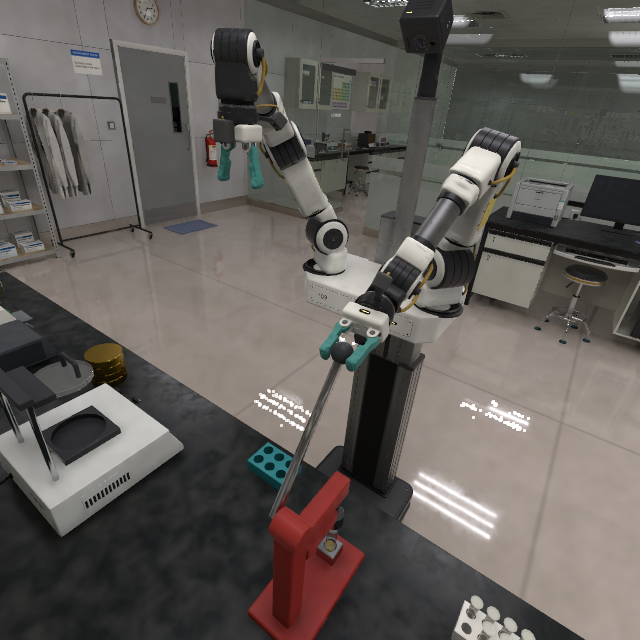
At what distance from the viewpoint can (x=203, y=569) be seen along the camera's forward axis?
0.765 m

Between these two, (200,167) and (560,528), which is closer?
(560,528)

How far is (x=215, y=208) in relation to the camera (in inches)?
247.57

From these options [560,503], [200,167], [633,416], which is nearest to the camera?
[560,503]

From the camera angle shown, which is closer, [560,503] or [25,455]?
[25,455]

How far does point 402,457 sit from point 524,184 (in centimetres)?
261.1

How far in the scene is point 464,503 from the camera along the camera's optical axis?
190.9 centimetres

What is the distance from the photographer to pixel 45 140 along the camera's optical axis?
3.766 meters

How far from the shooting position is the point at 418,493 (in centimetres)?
194.1

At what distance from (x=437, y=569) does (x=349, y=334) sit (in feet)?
8.088

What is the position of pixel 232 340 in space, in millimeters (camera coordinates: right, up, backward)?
(-680, -159, -3030)

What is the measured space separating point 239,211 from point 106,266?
275.7 centimetres

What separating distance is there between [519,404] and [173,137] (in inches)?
205.00

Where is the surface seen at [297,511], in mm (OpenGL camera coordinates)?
(-51, -435, -886)

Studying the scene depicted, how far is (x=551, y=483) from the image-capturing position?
2050 mm

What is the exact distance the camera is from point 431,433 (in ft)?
7.568

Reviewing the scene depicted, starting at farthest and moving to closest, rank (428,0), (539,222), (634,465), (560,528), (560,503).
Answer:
(539,222) > (634,465) > (560,503) > (560,528) > (428,0)

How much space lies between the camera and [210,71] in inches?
213.63

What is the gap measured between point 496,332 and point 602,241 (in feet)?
3.476

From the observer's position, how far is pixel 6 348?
1189 mm

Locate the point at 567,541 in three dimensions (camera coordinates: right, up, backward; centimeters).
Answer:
(112.5, -100.7, -177.4)

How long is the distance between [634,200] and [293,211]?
14.383ft
